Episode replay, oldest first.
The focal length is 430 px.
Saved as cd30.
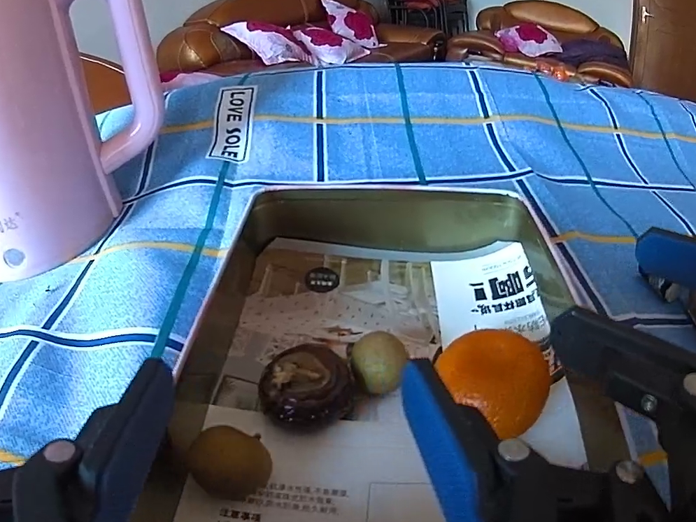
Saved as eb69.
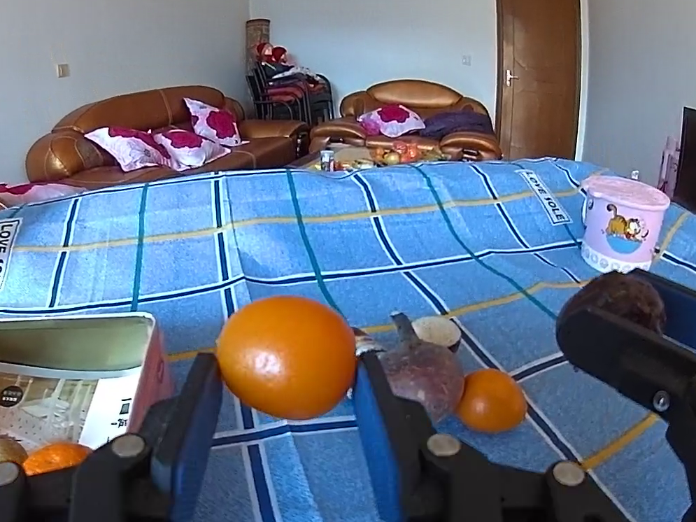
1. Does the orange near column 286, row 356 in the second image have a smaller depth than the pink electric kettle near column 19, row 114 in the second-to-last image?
Yes
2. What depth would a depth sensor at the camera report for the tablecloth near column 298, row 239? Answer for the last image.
39.1 cm
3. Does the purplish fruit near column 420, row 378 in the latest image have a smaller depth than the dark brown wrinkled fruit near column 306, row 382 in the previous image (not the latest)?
No
